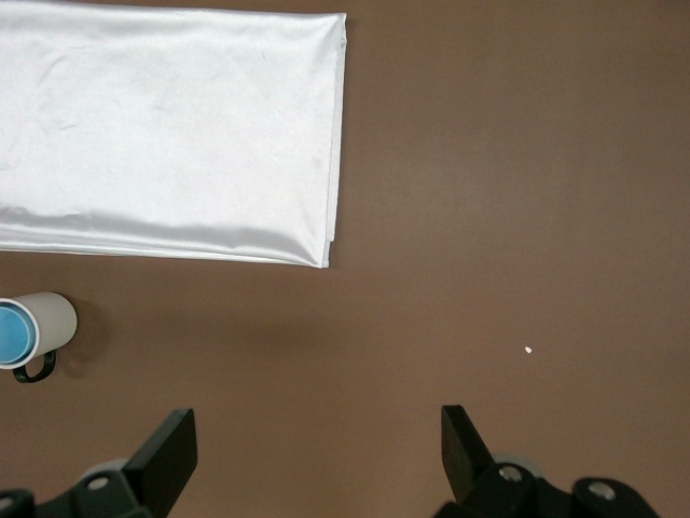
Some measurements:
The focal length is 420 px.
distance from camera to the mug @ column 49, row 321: 563 mm.
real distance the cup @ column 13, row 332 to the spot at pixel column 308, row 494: 466 mm.
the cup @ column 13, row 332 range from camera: 529 mm.
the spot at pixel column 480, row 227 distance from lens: 592 mm.
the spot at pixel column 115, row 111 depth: 599 mm.
